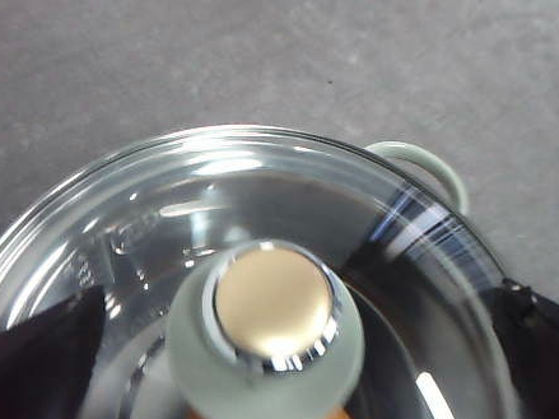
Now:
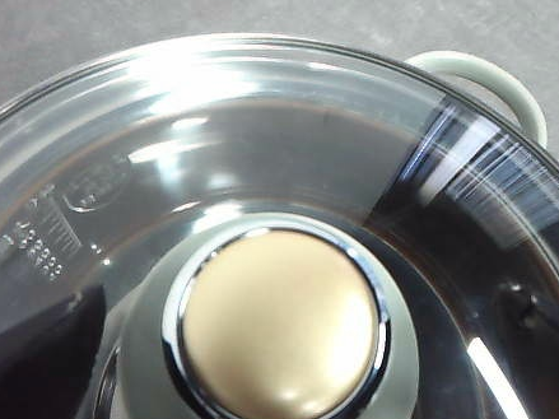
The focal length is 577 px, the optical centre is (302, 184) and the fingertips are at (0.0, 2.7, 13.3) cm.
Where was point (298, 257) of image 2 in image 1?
[288, 265]
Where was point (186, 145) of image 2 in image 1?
[202, 205]
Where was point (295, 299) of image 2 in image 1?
[284, 289]
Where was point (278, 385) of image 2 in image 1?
[271, 334]
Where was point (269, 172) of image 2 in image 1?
[264, 229]
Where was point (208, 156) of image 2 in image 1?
[217, 214]
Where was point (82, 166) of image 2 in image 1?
[126, 216]
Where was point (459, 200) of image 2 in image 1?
[404, 253]
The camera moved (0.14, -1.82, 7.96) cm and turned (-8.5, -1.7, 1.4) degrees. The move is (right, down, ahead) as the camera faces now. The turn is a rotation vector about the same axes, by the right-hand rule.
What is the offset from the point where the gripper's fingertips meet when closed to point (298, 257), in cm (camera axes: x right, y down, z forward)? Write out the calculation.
In image 1: (288, 265)
Lens distortion: small
Without the rotation = (288, 265) rotated by (8.5, 1.7, -1.4) degrees = (306, 179)
Parallax in y = 179 − 257 = -78 px
Pixels from centre = 179 − 184 = -5 px
Depth = (focal length × move down − pixels from centre × move ahead) ÷ parallax = (577 × (-1.82) − (-5) × 7.96) ÷ (-78) = (-1050.14 − (-39.8)) ÷ (-78) = -1010.34 ÷ (-78) = 13.0 cm
Right of the camera = (x − centre x) × depth ÷ focal length = (298 − 302) × 13.0 ÷ 577 = -0.1 cm
Down from the camera = (y − centre y) × depth ÷ focal length = (257 − 184) × 13.0 ÷ 577 = 1.6 cm
Offset = (right, down, depth) − fingertips = (-0.1, 1.6, 13.0) − (0.0, 2.7, 13.3) = (-0.1, -1.1, -0.3) cm
Would closing now pinch that exact spot? maybe
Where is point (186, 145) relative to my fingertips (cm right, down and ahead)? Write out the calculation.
In image 1: (202, 205)
Lens distortion: small
Without the rotation = (202, 205) rotated by (8.5, 1.7, -1.4) degrees = (219, 121)
Parallax in x = 219 − 186 = 33 px
Pixels from centre = 219 − 302 = -83 px
Depth = (focal length × move right − pixels from centre × move ahead) ÷ parallax = (577 × 0.14 − (-83) × 7.96) ÷ 33 = (80.78 − (-660.68)) ÷ 33 = 741.46 ÷ 33 = 22.5 cm
Right of the camera = (x − centre x) × depth ÷ focal length = (186 − 302) × 22.5 ÷ 577 = -4.5 cm
Down from the camera = (y − centre y) × depth ÷ focal length = (145 − 184) × 22.5 ÷ 577 = -1.5 cm
Offset = (right, down, depth) − fingertips = (-4.5, -1.5, 22.5) − (0.0, 2.7, 13.3) = (-4.5, -4.2, 9.2) cm
Would closing now pinch that exact spot? no
